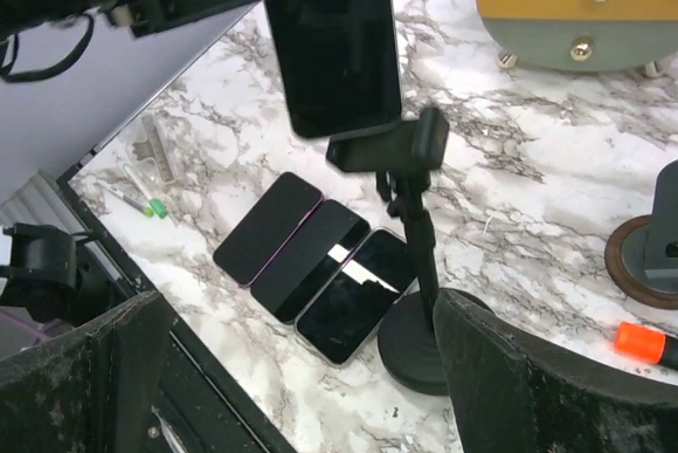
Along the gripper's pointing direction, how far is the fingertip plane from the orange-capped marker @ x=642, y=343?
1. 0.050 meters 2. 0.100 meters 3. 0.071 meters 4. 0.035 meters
2.
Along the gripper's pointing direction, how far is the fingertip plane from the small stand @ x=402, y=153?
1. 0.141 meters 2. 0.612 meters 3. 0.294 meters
1.
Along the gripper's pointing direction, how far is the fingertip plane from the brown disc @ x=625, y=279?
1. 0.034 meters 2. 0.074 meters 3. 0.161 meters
3.
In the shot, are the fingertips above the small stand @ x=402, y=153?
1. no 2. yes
1.
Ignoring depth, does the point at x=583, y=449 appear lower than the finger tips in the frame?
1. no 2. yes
2.
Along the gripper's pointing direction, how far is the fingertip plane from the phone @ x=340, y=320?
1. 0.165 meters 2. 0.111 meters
1.
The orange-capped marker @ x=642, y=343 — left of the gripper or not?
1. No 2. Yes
1.
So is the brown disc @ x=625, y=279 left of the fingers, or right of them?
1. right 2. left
1.
